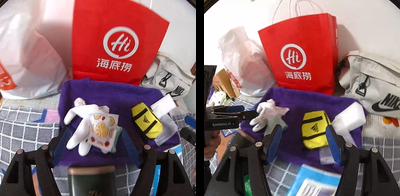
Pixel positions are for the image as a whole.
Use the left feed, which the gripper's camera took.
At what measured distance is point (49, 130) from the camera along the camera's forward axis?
0.187 m

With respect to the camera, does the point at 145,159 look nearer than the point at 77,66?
Yes

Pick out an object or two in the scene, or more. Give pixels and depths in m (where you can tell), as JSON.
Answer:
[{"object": "white plastic bag", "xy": [22, 60], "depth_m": 0.107}, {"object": "clear packet", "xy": [166, 129]}, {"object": "checked cover", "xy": [22, 128], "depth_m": 0.170}, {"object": "small yellow bag", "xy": [147, 122], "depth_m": 0.227}, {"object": "purple towel", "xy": [112, 96], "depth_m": 0.277}, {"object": "white foam block", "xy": [163, 102], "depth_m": 0.239}]

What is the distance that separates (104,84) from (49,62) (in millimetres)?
159

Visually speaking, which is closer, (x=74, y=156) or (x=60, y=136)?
(x=60, y=136)

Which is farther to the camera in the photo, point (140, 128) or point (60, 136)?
point (140, 128)

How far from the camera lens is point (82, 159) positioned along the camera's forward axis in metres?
0.146

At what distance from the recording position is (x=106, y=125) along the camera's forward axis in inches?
6.07

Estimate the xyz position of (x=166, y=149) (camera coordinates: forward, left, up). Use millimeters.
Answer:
(163, -178, -127)

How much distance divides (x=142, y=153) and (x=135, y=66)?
23.3 centimetres

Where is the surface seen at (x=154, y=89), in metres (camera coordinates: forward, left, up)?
(0.295, -0.208, 0.033)

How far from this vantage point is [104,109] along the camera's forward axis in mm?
237

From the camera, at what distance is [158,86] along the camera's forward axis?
0.293 metres

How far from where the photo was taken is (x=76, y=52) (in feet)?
0.665

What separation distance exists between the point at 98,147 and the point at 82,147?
3.5 cm

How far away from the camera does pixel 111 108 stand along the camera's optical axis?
0.832 feet

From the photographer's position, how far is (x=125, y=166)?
0.546 ft

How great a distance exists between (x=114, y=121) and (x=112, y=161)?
0.081 metres
